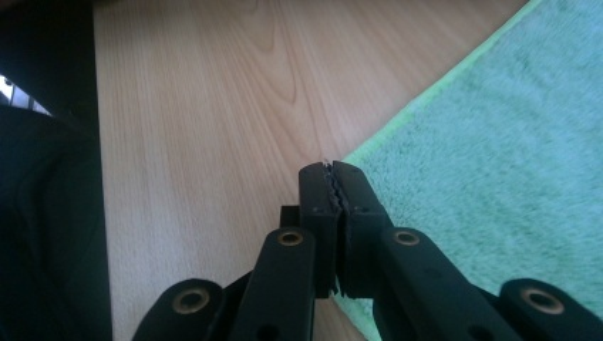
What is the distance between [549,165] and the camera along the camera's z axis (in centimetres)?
13.6

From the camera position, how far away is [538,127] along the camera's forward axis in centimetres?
14.5

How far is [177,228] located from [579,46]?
0.743ft

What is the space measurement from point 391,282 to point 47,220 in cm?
17.1

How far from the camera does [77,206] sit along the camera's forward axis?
15.4 centimetres

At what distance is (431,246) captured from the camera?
68 millimetres

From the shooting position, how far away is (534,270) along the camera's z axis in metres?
0.118

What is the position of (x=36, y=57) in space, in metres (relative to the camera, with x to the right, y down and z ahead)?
(-0.172, -0.073, 0.199)

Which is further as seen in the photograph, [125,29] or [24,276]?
[125,29]

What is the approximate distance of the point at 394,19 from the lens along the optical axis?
18.6 centimetres

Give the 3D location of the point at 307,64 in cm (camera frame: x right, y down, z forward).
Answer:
(0.4, -5.9, 17.3)

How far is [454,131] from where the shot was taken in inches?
5.81

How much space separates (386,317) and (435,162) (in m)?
0.093

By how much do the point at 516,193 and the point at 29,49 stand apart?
0.295 m

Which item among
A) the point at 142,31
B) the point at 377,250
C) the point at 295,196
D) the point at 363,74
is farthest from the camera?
the point at 142,31

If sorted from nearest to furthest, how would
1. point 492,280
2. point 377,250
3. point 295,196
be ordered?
point 377,250 < point 492,280 < point 295,196

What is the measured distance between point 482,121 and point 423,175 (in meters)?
0.043

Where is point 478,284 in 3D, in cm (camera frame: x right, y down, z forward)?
(6.2, 4.0, 10.7)

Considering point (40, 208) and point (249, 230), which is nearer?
point (249, 230)

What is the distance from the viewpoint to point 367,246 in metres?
0.076

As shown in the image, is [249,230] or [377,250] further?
[249,230]

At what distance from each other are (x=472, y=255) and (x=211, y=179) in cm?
11.6

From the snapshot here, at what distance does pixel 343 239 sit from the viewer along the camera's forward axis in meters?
0.078
